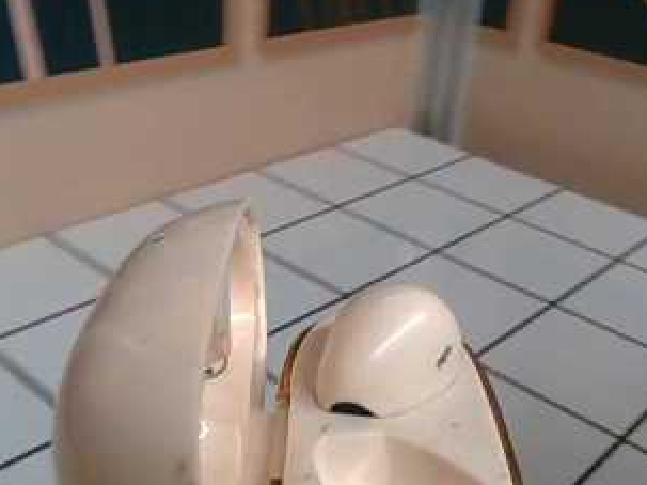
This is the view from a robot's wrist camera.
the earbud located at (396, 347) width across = 1.6 cm.
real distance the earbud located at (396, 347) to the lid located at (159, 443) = 3.1 cm.
